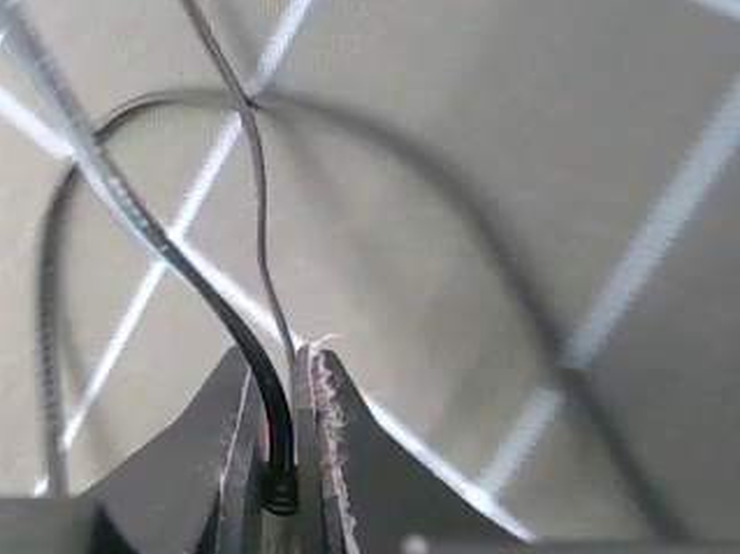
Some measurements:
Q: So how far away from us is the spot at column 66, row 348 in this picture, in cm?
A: Close to 25 cm.
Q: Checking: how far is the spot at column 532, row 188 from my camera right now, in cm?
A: Around 19 cm.
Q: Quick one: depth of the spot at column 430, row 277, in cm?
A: Estimated at 20 cm.
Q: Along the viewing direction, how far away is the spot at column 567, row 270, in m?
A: I'd say 0.18 m.
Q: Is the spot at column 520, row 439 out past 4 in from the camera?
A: Yes.
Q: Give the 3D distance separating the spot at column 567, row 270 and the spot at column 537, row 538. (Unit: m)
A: Just about 0.15 m.
